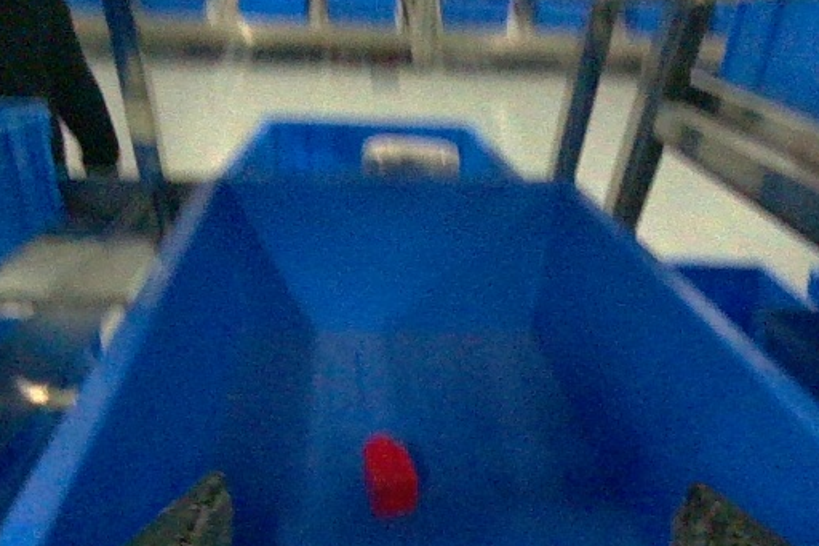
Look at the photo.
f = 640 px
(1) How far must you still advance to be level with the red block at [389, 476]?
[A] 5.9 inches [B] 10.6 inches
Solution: [B] 10.6 inches
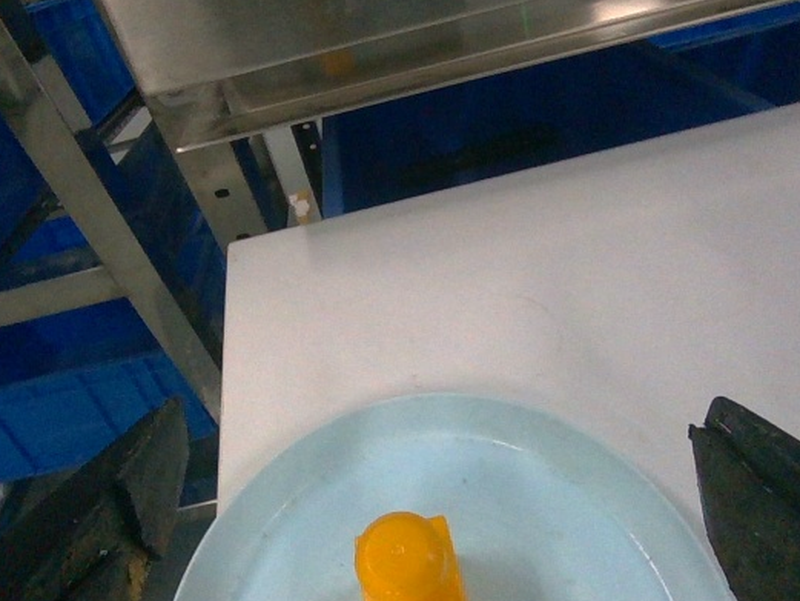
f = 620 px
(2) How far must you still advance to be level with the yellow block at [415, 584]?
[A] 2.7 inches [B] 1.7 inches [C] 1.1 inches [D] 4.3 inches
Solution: [C] 1.1 inches
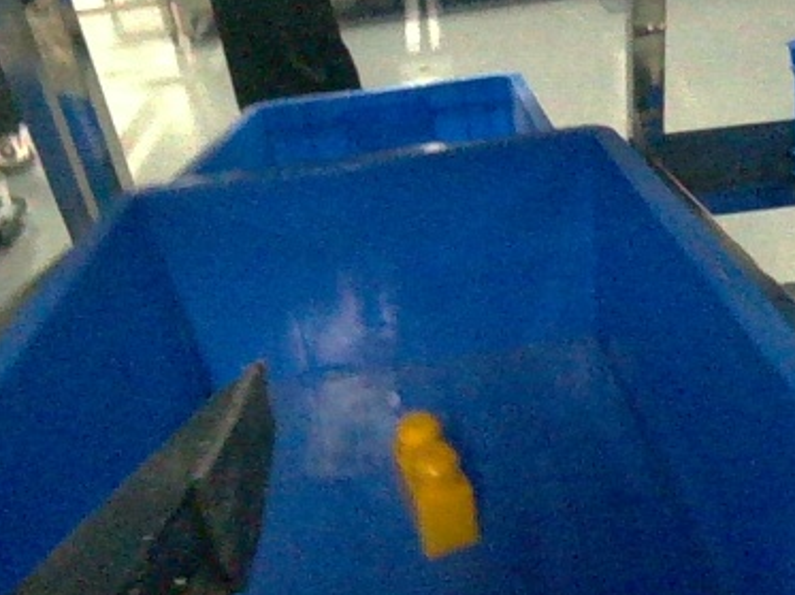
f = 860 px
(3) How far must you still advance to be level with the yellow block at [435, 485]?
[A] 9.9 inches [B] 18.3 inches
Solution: [A] 9.9 inches
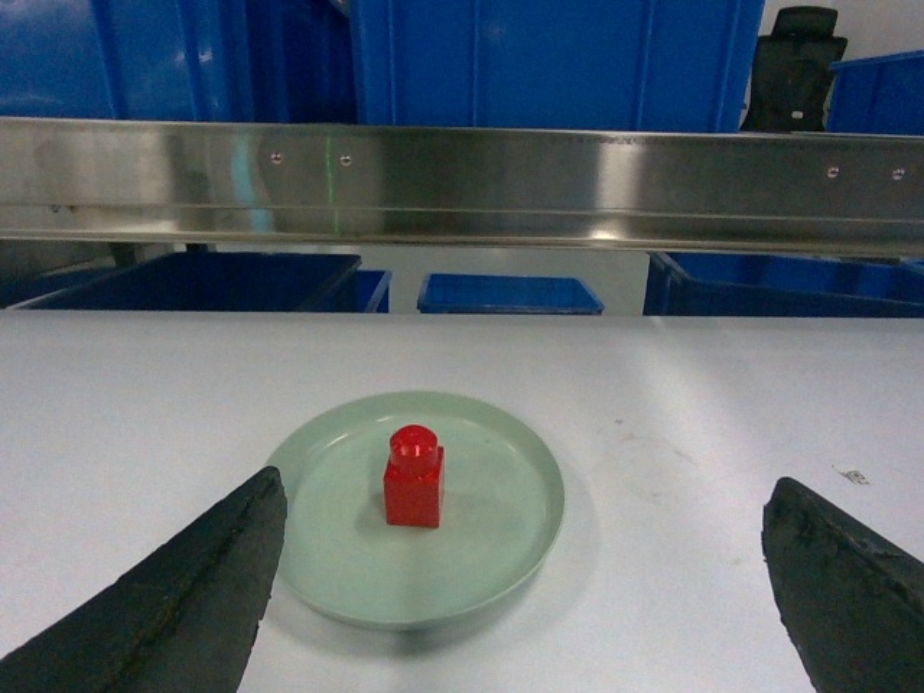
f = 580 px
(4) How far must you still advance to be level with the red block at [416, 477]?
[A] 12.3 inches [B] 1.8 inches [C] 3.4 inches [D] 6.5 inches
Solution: [D] 6.5 inches
